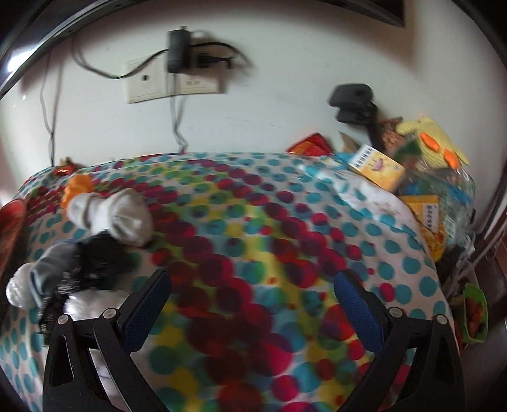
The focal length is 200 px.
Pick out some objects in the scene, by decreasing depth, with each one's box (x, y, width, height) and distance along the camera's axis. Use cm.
- red snack package: [287, 133, 46, 23], 34.8 cm
- yellow box: [349, 145, 56, 48], 27.0 cm
- white wall socket: [126, 54, 94, 49], 24.6 cm

